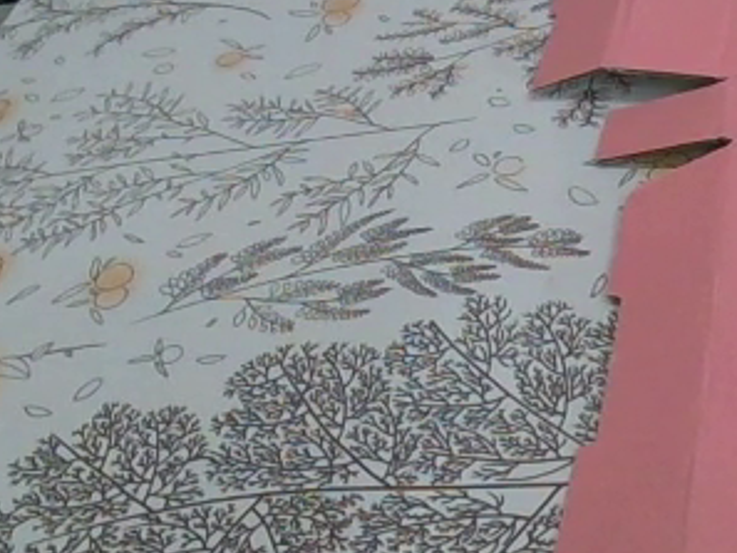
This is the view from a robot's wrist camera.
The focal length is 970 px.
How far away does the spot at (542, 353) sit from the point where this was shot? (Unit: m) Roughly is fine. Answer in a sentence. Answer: The spot at (542, 353) has a depth from the camera of 0.21 metres.
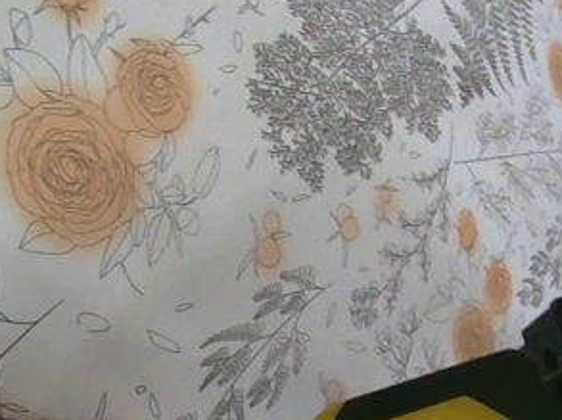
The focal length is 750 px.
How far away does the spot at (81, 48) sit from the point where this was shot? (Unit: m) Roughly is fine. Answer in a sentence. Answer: The spot at (81, 48) has a depth from the camera of 0.23 metres.
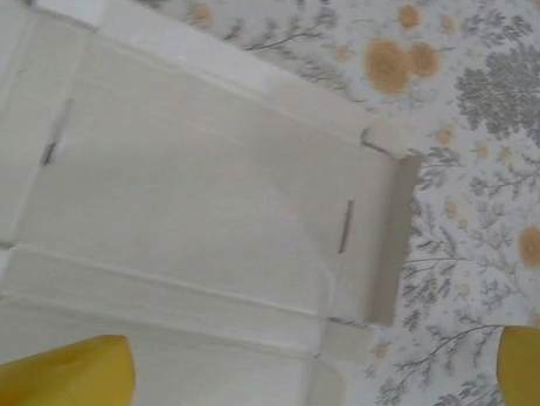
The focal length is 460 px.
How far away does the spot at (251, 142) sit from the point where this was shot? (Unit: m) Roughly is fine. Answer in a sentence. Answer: The spot at (251, 142) has a depth from the camera of 0.31 metres.
